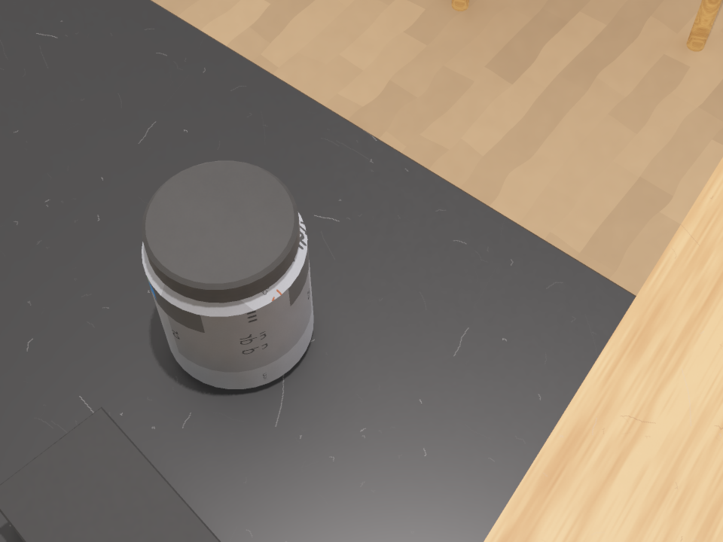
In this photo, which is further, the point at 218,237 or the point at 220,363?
the point at 220,363

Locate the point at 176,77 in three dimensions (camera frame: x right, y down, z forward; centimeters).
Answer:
(-11.3, -11.8, 65.7)

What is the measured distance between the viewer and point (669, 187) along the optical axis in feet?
5.10

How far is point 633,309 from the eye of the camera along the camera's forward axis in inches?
22.41

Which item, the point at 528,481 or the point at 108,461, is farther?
the point at 528,481

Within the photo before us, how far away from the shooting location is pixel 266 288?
1.558ft

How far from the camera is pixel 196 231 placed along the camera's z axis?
0.48 m

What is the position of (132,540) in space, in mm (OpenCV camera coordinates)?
(-99, 116, 461)

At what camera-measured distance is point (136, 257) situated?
1.929ft

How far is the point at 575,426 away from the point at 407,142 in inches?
43.29

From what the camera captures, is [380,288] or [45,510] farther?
[380,288]

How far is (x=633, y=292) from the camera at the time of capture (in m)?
1.46

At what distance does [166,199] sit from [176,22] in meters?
0.23

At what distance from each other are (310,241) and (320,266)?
17 mm

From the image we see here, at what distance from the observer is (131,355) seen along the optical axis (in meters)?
0.56

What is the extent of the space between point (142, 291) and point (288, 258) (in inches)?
5.24

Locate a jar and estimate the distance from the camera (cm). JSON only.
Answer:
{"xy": [229, 273], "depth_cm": 46.4}

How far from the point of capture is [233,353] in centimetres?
50.6
